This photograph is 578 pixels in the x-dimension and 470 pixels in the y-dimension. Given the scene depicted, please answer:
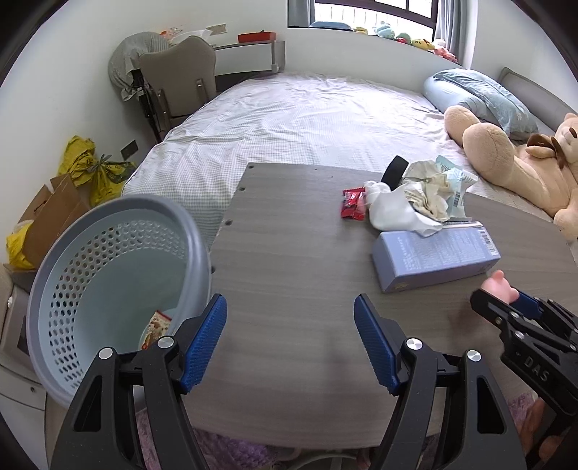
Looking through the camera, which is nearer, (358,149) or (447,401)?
(447,401)

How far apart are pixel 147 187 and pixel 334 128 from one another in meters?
0.53

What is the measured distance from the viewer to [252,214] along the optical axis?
23.7cm

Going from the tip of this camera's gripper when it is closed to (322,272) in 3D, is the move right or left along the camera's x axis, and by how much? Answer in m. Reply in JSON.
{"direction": "right", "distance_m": 0.029}

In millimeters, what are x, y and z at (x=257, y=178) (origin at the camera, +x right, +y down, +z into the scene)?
(-42, -88, 275)

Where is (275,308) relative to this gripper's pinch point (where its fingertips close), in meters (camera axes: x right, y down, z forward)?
(-0.011, 0.015, 0.043)

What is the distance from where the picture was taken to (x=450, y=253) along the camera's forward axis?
16.4cm

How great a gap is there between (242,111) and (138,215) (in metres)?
0.63

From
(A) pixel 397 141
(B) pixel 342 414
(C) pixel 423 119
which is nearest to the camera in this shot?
(B) pixel 342 414

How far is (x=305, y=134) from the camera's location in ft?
1.81

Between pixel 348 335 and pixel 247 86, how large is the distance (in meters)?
1.23

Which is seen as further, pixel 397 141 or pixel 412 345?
pixel 397 141

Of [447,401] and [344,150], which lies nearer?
[447,401]

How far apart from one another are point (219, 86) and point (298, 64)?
62.7cm

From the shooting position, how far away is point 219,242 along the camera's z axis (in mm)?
215

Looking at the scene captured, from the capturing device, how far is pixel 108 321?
0.27m

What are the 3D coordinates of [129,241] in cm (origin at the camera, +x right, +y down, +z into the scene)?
(-24.2, -0.8, 27.1)

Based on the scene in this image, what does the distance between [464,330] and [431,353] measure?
14.4 cm

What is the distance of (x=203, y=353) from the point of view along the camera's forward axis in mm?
81

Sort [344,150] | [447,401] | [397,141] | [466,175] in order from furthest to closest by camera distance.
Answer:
[397,141], [344,150], [466,175], [447,401]

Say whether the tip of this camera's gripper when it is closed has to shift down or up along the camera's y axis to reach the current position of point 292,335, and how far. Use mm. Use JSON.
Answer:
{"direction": "down", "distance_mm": 32}

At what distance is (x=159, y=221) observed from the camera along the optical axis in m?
0.24

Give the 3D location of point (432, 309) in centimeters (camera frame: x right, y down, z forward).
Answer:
(13.0, 5.7, 16.6)

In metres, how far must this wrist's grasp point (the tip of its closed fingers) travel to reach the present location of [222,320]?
0.04

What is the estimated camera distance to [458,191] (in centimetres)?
21.2

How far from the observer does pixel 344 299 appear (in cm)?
17.7

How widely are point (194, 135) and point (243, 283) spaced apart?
570mm
